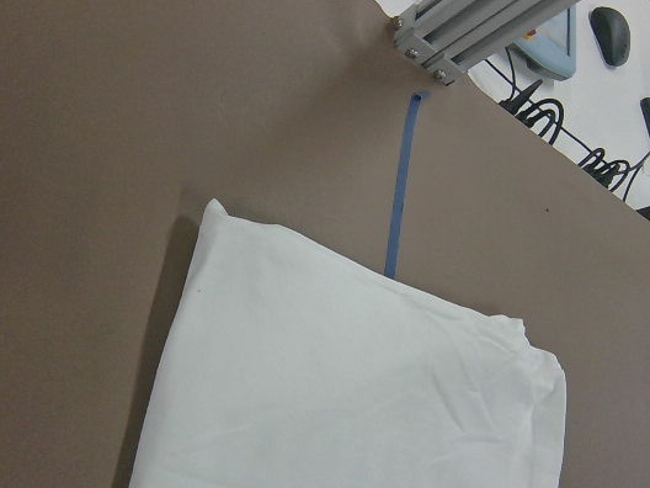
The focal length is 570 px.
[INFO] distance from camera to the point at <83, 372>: 10.6 inches
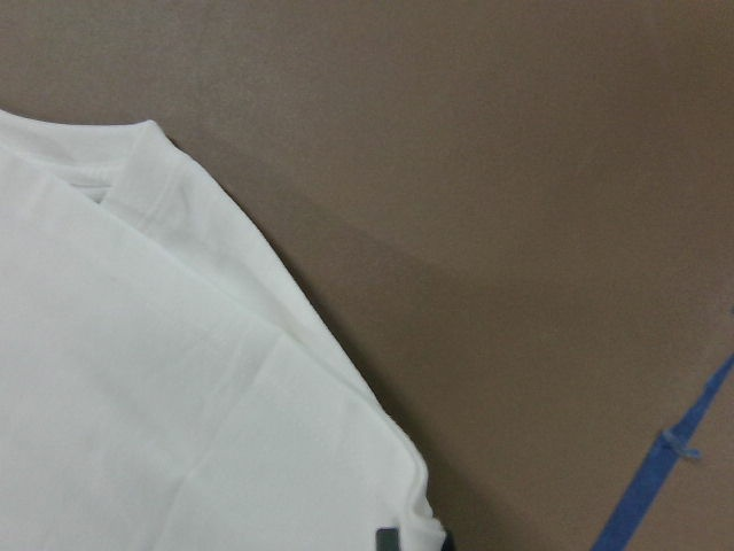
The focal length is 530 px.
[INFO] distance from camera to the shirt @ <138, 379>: 8.7 inches
